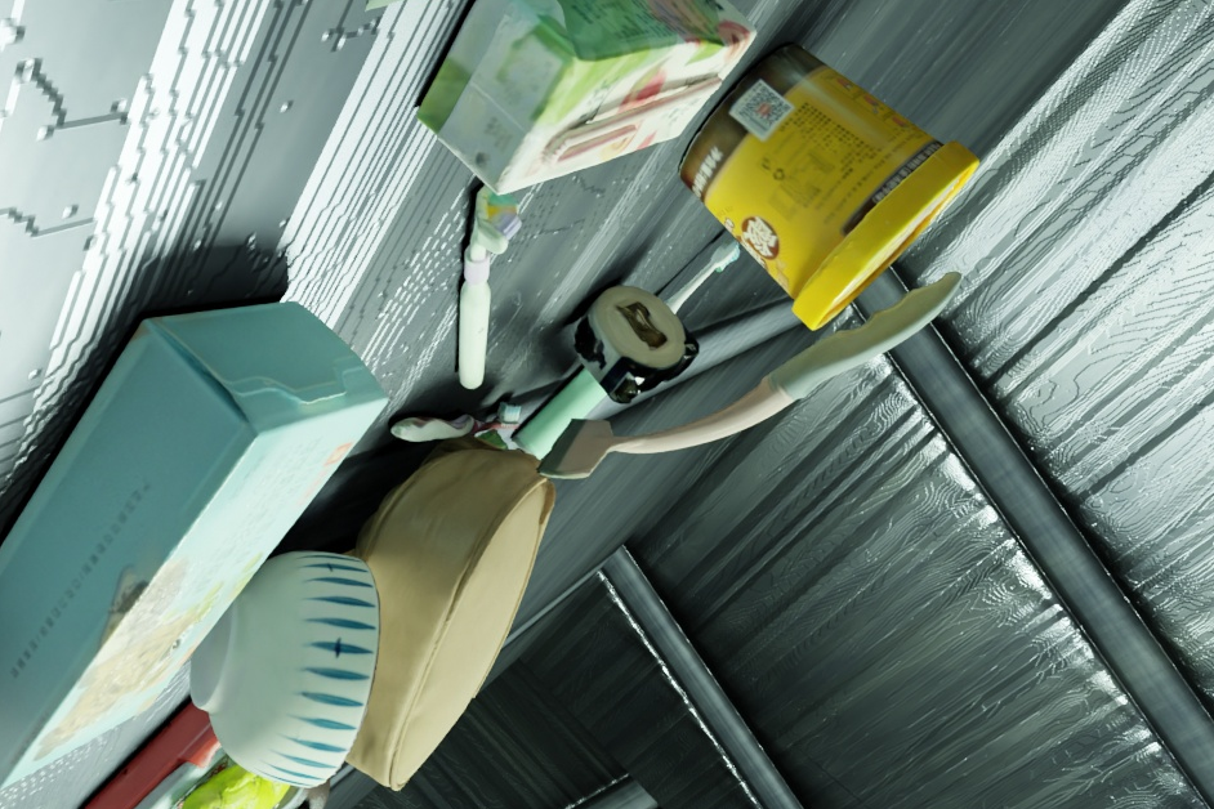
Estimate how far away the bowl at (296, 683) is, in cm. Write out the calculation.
Opposite edges: (293, 552), (293, 786)
Real size ~ 11.6 cm
Size in pixels = 786 - 552 = 234 px
Focal length ~ 1180 px
Distance from the camera = focal length * real size / size in pixels = 1180 * 11.6 / 234 = 58.5 cm
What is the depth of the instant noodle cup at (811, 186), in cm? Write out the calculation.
Opposite edges: (794, 313), (962, 145)
Real size ~ 12.7 cm
Size in pixels = sqrt((962 - 794)**2 + (313 - 145)**2) = 238 px
Distance from the camera = focal length * real size / size in pixels = 1180 * 12.7 / 238 = 63.0 cm
